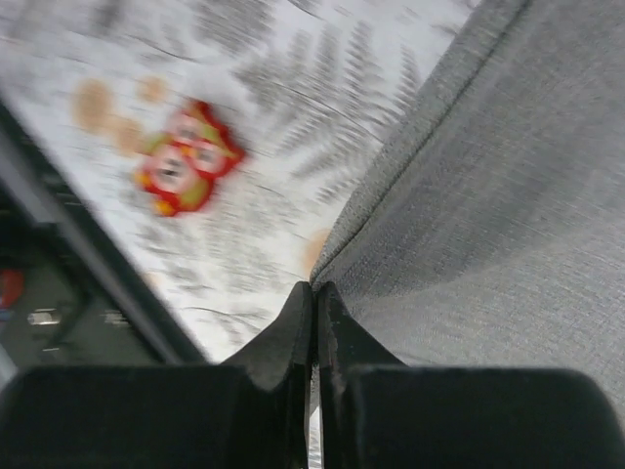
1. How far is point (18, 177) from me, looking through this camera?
About 34.0 cm from the camera.
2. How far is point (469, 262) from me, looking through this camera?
About 22.6 cm from the camera.
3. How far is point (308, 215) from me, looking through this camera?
About 26.0 cm from the camera.
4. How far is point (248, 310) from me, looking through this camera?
About 27.9 cm from the camera.
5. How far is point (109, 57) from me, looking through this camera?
About 30.3 cm from the camera.
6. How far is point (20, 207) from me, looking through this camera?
About 34.0 cm from the camera.
